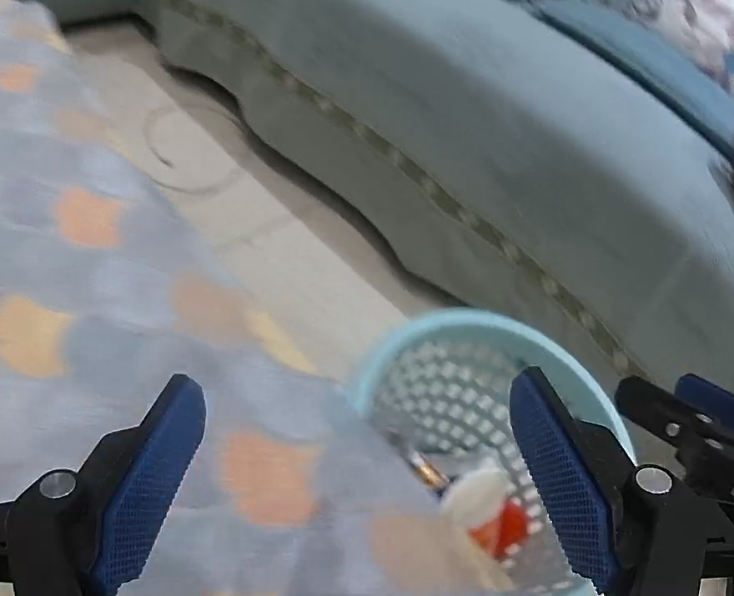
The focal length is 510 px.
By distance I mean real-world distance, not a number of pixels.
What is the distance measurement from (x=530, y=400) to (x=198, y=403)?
76mm

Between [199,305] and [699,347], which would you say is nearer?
[199,305]

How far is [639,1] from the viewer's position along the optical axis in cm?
89.4

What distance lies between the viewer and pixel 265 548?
8.11 inches

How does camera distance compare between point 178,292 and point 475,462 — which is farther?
point 475,462

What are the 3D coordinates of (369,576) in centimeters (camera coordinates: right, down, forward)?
(0.2, 12.8, 21.2)

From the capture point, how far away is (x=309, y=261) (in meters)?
0.890

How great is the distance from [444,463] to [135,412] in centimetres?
36.6

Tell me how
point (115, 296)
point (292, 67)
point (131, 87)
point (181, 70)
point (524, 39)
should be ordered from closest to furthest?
point (115, 296) → point (524, 39) → point (292, 67) → point (131, 87) → point (181, 70)

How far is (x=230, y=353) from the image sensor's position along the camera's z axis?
263 millimetres

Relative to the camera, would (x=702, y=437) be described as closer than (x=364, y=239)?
Yes

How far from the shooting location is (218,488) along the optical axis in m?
0.216

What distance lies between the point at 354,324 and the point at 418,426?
0.314 metres

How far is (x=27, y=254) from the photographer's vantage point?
25.2cm

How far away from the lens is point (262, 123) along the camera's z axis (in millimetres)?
984

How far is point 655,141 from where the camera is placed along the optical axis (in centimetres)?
68.7

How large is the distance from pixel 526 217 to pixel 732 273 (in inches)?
12.57

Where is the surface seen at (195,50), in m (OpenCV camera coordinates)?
(-0.392, -0.556, 1.026)

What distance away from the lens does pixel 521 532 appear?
44.4 centimetres

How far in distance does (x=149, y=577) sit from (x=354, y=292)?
71.7cm

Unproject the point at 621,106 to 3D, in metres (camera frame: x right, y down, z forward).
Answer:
(0.420, -0.304, 0.726)

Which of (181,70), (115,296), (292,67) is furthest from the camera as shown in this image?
(181,70)

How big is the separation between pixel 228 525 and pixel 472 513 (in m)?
0.284
